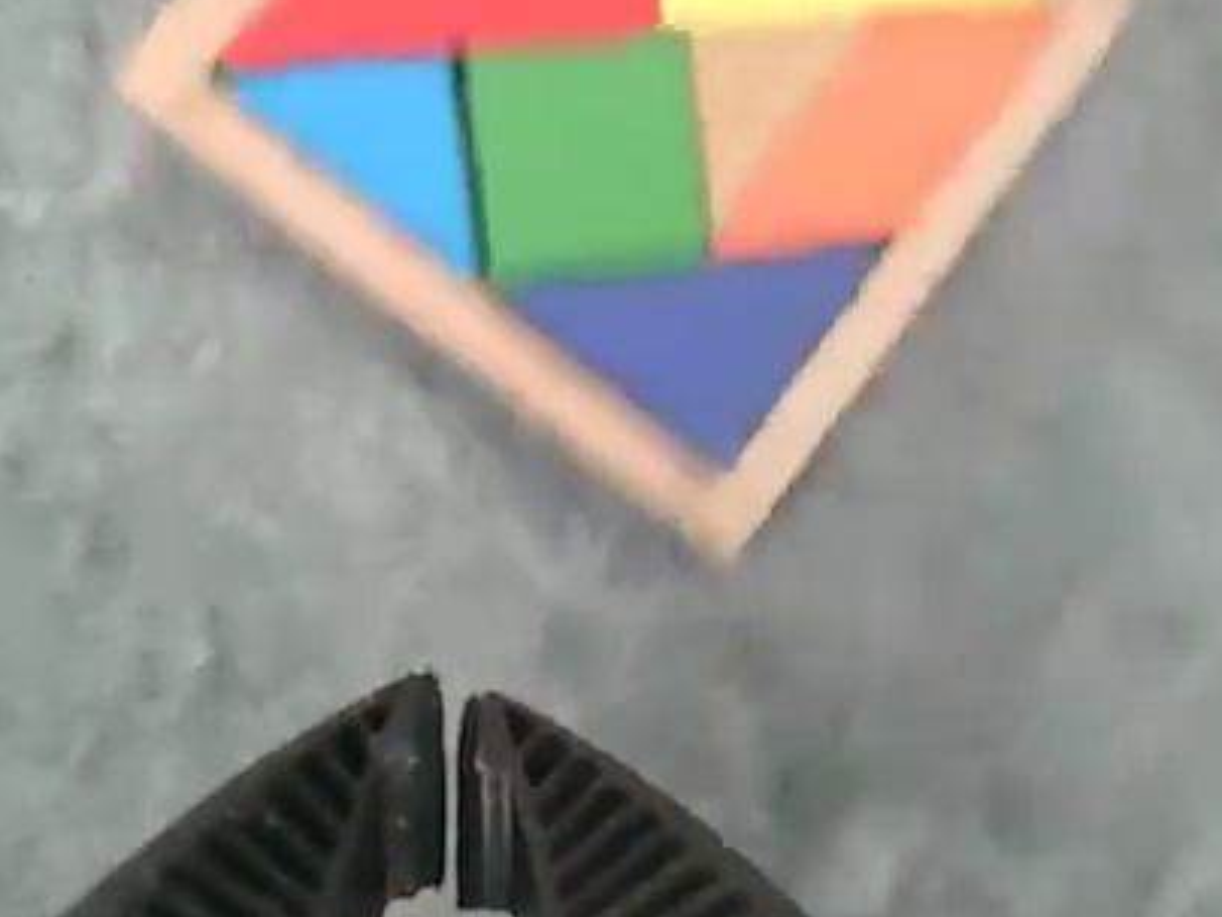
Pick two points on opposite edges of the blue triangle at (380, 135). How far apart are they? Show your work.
Actual size ≈ 2.4 cm
Opposite edges: (343, 187), (434, 62)
Size in the image = sqrt((434 - 343)^2 + (187 - 62)^2) = 155 px
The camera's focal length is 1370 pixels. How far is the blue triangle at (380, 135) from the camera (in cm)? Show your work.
Depth = focal length * actual size / size in the image = 1370 * 2.4 / 155 = 21.2 cm
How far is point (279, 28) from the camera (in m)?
0.204
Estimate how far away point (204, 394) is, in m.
0.214
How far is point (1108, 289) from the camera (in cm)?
25.0
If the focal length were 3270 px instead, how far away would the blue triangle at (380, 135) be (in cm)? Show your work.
Depth = focal length * actual size / size in the image = 3270 * 2.4 / 155 = 50.6 cm
